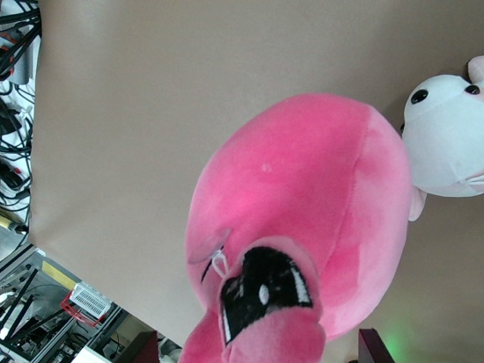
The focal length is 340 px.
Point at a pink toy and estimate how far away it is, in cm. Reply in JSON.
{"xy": [299, 213], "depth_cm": 15.5}
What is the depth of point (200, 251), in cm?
16.8
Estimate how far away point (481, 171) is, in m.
0.277
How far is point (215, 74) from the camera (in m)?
0.500
